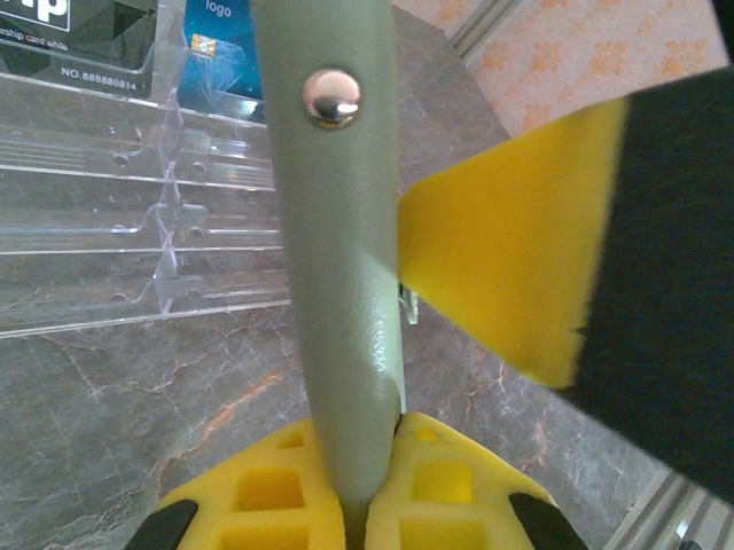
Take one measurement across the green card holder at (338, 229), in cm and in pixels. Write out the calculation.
Actual span ≈ 1.5 cm
Opposite edges: (287, 262), (396, 248)
Apparent span = √((396 - 287)² + (262 - 248)²) = 110 px
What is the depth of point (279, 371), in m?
0.25
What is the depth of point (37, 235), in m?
0.21
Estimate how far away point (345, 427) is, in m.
0.06
